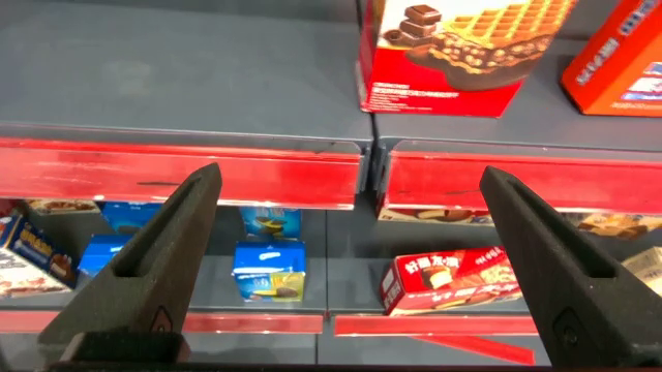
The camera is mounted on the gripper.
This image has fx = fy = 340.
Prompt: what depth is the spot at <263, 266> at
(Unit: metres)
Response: It's 0.457 m away.

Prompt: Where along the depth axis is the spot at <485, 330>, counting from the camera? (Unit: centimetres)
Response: 56.2 cm from the camera.

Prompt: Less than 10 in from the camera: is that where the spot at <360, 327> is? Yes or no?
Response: no

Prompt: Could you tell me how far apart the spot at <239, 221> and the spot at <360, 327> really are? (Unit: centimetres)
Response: Roughly 27.9 cm in a straight line.

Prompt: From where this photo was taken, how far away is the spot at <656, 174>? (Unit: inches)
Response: Roughly 8.8 in from the viewpoint.

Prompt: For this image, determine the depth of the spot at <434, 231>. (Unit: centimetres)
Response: It's about 63.2 cm away.

